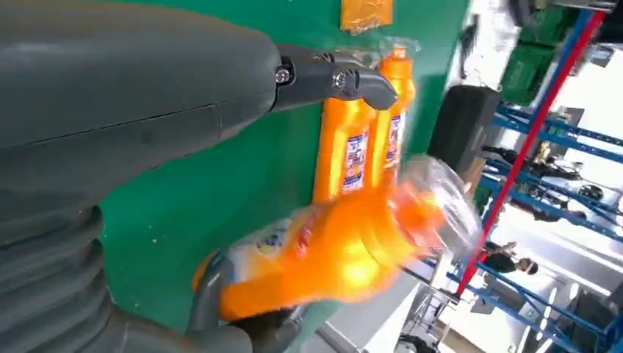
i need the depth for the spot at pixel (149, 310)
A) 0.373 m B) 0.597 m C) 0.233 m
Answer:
A) 0.373 m
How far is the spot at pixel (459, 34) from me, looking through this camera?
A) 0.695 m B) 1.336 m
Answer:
A) 0.695 m
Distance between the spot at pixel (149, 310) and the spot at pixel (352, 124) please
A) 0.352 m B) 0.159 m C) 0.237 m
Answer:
A) 0.352 m
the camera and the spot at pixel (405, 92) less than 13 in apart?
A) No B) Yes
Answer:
A) No
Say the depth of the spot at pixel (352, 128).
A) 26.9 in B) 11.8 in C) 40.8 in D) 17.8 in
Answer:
D) 17.8 in
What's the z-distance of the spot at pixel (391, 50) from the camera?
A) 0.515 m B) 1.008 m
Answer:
A) 0.515 m
